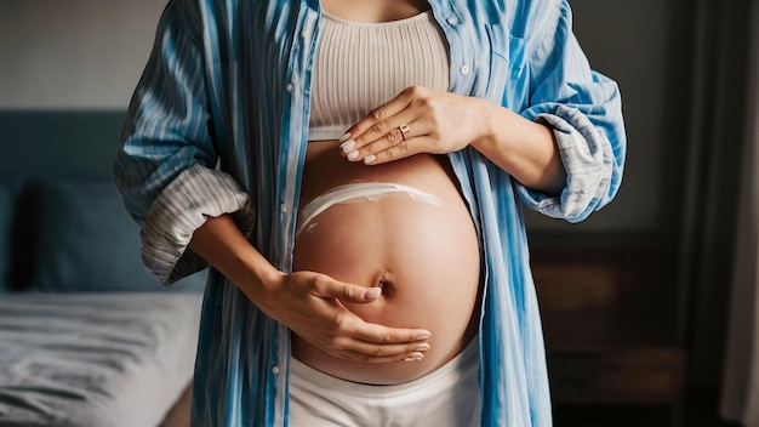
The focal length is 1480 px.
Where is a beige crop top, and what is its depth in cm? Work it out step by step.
Pixel: (371, 68)
Edges: (310, 102), (440, 30)
Span in pixels = √((440 - 310)² + (102 - 30)²) = 149 px
Actual span ≈ 17.0 cm
Distance = focal length · actual span / span in pixels = 1480 · 17.0 / 149 = 168.9 cm
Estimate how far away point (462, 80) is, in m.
1.71
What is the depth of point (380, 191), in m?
1.71
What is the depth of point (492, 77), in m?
1.72
